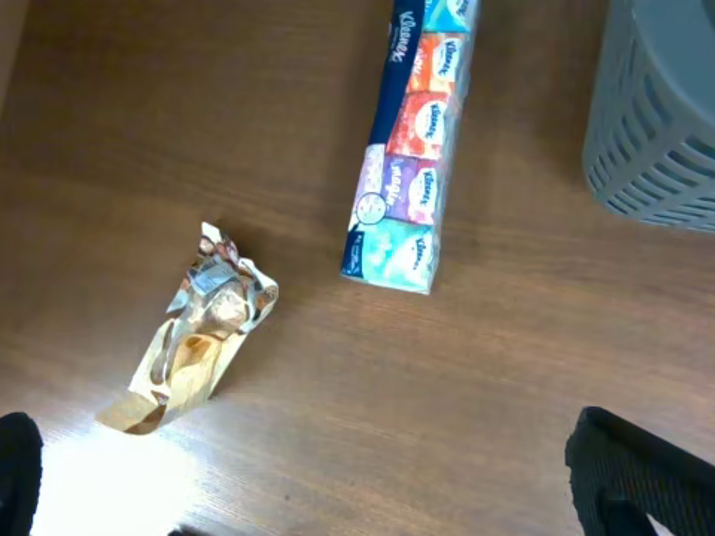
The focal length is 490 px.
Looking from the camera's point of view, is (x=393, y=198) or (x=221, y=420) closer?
(x=393, y=198)

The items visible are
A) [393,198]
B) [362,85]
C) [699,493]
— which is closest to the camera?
[699,493]

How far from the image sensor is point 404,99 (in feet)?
1.321

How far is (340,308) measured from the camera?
454mm

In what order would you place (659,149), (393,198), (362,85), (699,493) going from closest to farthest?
(699,493)
(659,149)
(393,198)
(362,85)

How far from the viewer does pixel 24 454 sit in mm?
82

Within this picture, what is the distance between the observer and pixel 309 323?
1.504 ft

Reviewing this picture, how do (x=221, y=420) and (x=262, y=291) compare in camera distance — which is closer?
(x=262, y=291)

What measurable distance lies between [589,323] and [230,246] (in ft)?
1.065

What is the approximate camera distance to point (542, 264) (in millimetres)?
426

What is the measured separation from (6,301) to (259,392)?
32.6 cm

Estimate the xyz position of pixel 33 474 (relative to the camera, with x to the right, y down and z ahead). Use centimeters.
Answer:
(-6.0, 3.9, 8.6)

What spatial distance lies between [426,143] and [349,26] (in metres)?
0.180

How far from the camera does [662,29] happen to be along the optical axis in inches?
6.32

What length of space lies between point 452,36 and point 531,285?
0.219 metres

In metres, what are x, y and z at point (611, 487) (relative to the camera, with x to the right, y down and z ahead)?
(0.045, 0.039, 0.087)

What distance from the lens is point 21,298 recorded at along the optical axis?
52.3cm

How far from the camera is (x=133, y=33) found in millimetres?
534

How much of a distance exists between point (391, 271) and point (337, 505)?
0.726ft

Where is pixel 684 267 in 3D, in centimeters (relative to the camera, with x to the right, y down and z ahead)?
(26.5, -0.1, 40.7)

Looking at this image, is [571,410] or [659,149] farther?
[571,410]

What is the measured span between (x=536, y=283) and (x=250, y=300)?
24.7cm

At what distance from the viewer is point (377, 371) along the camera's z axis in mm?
442
